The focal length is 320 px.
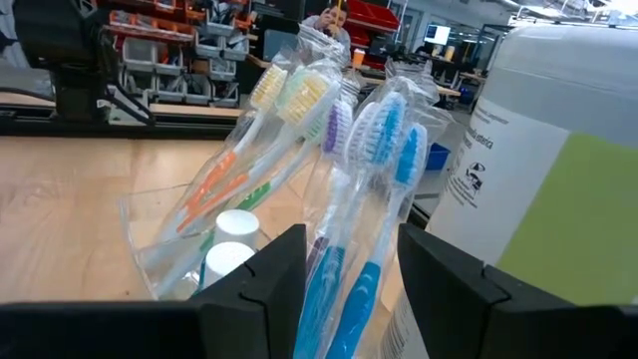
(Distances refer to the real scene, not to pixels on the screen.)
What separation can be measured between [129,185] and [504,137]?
0.365 meters

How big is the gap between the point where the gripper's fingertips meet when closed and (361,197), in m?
0.026

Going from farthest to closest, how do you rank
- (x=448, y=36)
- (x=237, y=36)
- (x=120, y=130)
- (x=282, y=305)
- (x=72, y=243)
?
1. (x=448, y=36)
2. (x=237, y=36)
3. (x=120, y=130)
4. (x=72, y=243)
5. (x=282, y=305)

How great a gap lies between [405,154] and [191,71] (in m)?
2.086

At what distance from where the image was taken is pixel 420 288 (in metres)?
0.087

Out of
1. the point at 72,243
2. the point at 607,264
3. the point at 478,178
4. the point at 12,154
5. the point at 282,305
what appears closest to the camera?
the point at 282,305

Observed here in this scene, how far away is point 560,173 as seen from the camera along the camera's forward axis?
0.344 ft

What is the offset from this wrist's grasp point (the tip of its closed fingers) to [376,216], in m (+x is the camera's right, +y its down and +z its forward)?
(0.013, -0.004, 0.025)

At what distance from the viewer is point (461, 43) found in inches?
189.43

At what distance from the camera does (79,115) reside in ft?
1.404

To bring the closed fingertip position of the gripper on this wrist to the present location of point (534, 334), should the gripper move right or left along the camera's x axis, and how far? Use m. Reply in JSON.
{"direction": "right", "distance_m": 0.021}

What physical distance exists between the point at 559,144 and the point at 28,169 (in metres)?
0.459

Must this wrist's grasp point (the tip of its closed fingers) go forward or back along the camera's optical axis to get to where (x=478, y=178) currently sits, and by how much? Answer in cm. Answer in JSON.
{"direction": "forward", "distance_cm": 2.1}

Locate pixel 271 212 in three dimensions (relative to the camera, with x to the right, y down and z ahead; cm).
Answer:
(-5.4, 3.6, 36.3)

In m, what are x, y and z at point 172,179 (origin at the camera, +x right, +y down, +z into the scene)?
(-0.175, -0.001, 0.383)

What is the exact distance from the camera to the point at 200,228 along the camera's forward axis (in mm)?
214

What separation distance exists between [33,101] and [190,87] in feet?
5.302

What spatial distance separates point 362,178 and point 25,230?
0.295 metres

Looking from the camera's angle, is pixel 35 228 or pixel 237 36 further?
pixel 237 36

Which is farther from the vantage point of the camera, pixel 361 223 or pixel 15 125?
pixel 15 125

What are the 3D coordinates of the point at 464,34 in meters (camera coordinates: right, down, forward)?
(2.162, -2.192, 4.786)

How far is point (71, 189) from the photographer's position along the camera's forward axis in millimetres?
327

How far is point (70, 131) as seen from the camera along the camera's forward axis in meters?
0.425

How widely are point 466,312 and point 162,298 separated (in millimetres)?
217

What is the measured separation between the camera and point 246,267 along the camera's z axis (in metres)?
0.072

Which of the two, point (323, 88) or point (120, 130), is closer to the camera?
point (323, 88)

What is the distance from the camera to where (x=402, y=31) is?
4.691m
